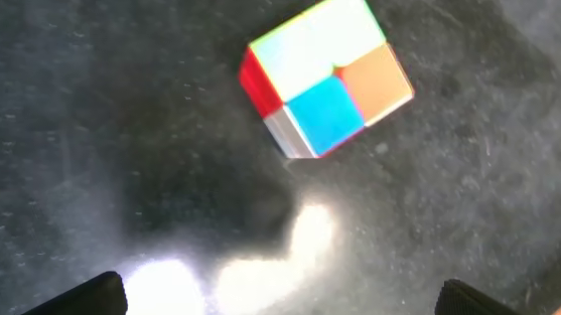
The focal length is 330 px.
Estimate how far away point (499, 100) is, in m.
0.196
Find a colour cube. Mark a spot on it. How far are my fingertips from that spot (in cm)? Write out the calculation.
Where the fingertips would meet: pixel (282, 282), depth ≈ 9.9 cm
Colour cube: pixel (325, 77), depth ≈ 12.5 cm
Forward = object depth - fingertip depth = 12.5 - 9.9 = 2.6 cm
Right of the fingertips ≈ 1.7 cm
Down from the fingertips ≈ -7.0 cm
Total distance = √(forward² + right² + down²) = √(2.6² + 1.7² + (-7.0)²) = 7.7 cm
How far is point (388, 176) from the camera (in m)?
0.185
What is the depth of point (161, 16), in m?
0.159
